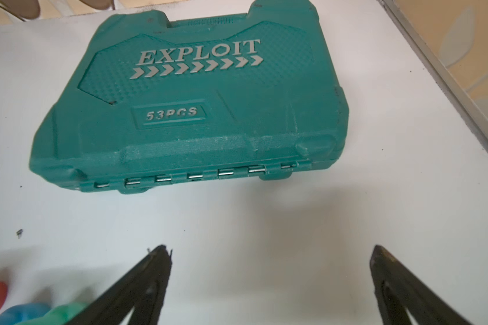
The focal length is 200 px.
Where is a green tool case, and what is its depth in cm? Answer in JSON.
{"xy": [213, 97], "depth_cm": 16.3}
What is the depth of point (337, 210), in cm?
17.0
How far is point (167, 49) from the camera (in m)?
0.197
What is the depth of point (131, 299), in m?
0.071
